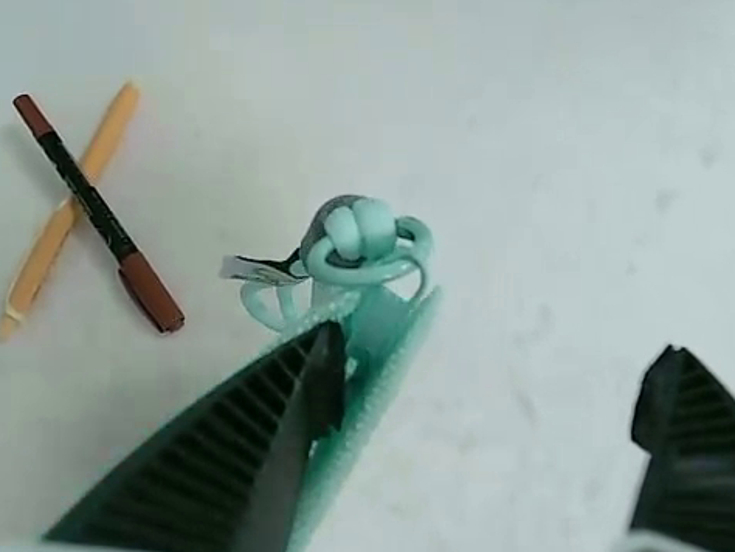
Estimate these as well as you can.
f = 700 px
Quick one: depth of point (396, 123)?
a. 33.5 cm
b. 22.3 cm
a. 33.5 cm
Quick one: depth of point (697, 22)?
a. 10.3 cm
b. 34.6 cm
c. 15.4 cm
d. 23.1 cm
b. 34.6 cm
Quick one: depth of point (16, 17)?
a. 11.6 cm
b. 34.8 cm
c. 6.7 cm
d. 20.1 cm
b. 34.8 cm
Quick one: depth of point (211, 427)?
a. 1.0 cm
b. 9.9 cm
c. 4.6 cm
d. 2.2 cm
b. 9.9 cm
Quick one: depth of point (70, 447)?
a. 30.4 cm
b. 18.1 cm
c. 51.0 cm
a. 30.4 cm
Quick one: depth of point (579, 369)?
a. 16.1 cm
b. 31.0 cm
b. 31.0 cm
